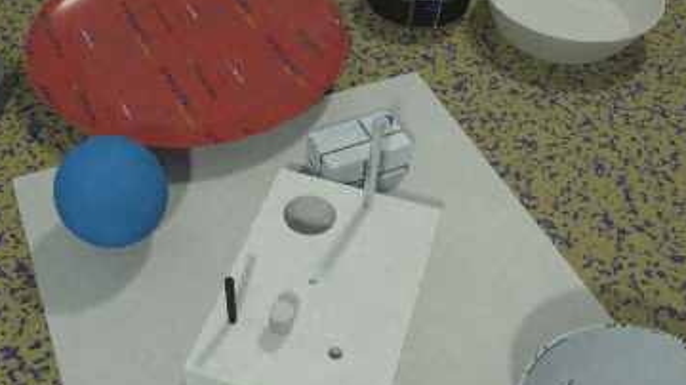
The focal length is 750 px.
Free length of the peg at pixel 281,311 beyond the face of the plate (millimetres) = 14
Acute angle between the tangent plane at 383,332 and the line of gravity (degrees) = 90
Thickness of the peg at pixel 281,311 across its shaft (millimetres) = 13
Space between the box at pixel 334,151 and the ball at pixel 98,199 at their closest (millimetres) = 98
